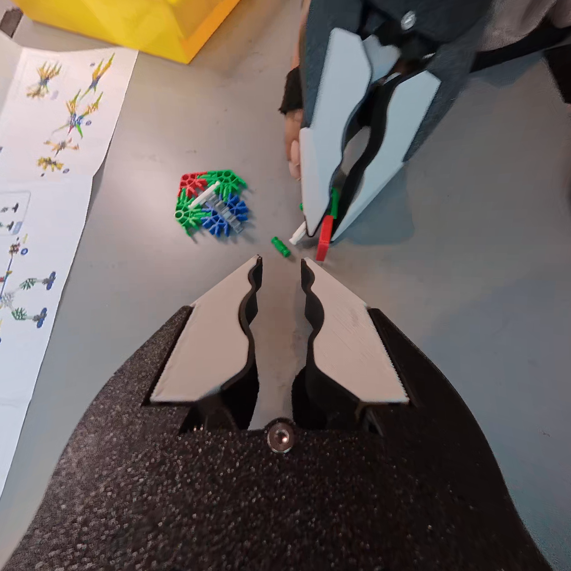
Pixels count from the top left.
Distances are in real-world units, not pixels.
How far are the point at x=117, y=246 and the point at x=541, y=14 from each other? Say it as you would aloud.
Thirty-seven centimetres.
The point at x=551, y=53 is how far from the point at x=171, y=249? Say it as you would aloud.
Thirty-seven centimetres.
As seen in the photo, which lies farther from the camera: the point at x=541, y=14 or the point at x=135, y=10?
The point at x=135, y=10.
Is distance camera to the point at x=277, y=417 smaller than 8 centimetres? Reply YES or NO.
NO.
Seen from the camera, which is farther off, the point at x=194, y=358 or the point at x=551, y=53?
The point at x=551, y=53.
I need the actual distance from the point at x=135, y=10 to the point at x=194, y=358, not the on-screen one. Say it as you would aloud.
Thirty-four centimetres.
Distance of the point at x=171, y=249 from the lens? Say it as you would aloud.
Twenty centimetres.
